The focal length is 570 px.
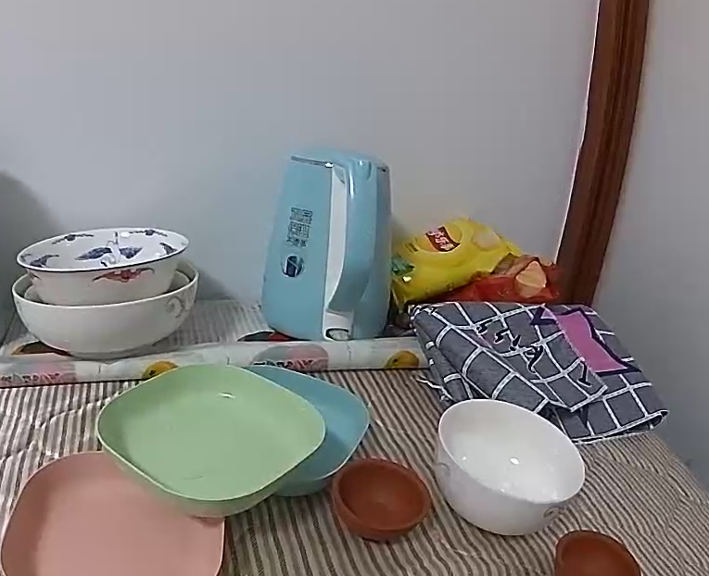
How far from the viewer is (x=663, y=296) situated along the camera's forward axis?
0.738 m

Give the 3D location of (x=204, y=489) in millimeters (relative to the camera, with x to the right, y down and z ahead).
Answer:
(-98, 131, 347)

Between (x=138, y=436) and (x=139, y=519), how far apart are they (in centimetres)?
6.4

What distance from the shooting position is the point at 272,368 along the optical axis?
0.514 meters

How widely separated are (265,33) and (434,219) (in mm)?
341

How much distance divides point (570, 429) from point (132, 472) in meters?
0.435

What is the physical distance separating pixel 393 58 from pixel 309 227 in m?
0.279

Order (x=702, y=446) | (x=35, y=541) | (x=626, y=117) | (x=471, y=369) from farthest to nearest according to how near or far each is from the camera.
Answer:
(x=626, y=117), (x=702, y=446), (x=471, y=369), (x=35, y=541)

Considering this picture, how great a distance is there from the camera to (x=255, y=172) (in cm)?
69.3

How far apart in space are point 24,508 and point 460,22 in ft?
2.443

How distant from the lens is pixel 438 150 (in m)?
0.768

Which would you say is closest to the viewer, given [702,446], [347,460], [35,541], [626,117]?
[35,541]

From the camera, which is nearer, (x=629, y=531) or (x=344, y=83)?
(x=629, y=531)

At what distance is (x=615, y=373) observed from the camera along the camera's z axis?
617 mm

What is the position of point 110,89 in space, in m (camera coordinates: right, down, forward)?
(-0.265, -0.246, 0.594)

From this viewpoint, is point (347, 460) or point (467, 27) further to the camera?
point (467, 27)

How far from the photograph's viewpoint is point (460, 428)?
447mm

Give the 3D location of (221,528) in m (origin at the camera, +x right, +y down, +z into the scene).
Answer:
(-0.082, 0.149, 0.325)

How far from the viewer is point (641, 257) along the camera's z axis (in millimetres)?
782

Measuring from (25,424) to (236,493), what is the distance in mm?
228

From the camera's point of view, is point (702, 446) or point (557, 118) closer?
point (702, 446)

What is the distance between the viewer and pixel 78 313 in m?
0.469

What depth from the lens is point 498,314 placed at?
622 millimetres
